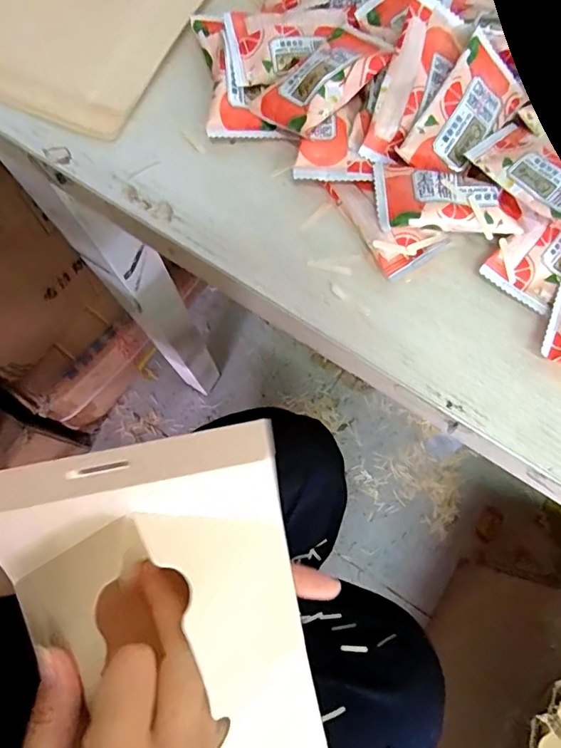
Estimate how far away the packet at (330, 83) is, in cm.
23.5
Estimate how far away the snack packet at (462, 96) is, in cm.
22.8
